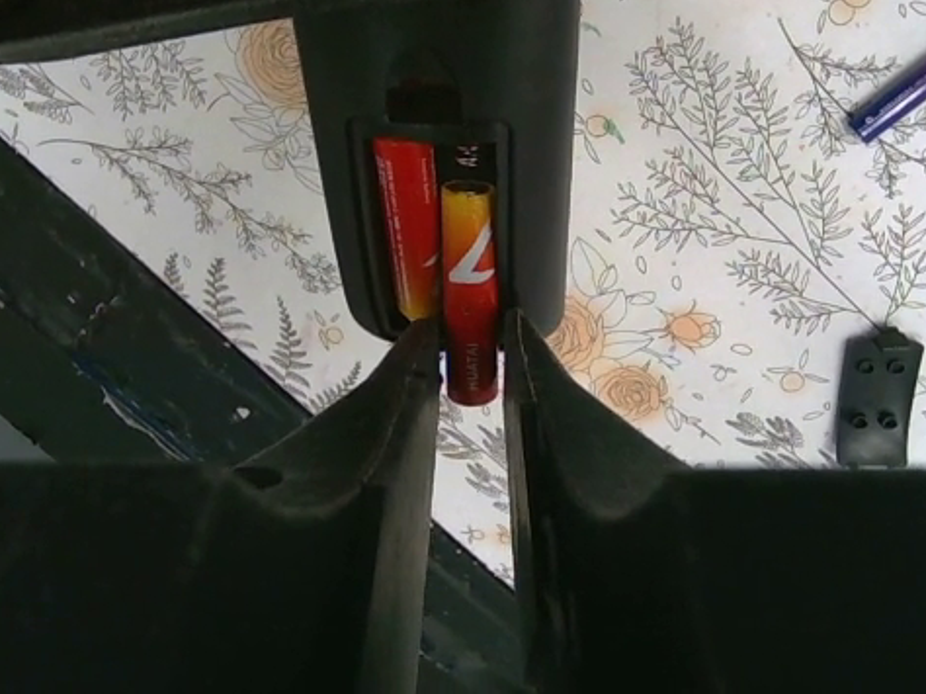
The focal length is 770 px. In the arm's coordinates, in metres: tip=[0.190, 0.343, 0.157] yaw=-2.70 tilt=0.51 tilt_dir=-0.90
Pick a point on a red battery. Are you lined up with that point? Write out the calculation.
Red battery: at (403, 159)
Going straight down, the gripper lands at: (472, 334)
Offset right in the image: about -0.010 m
Offset up in the image: about 0.037 m
Image right, in the arm's axes = (cos(yaw), sin(yaw)) = (cos(-2.70), sin(-2.70)) = (-0.904, -0.427)
Image up, in the arm's axes = (-sin(yaw), cos(yaw)) = (0.427, -0.904)
Move = offset right * image right + offset up * image up = -0.010 * (-0.904, -0.427) + 0.037 * (0.427, -0.904) = (0.025, -0.029) m
Target = tip + move = (0.190, 0.343) + (0.025, -0.029) = (0.215, 0.314) m
Length of the move = sqrt(0.025^2 + (-0.029)^2) = 0.038 m
Lined up (within 0.02 m)? 0.038 >= 0.02, so no
